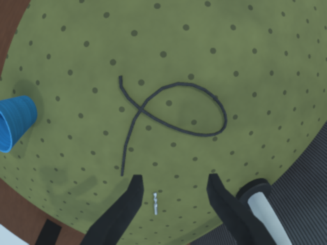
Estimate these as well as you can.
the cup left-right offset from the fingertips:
left: 217 millimetres
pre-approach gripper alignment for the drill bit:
left: 30 millimetres; down: 168 millimetres
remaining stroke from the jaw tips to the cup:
42 millimetres
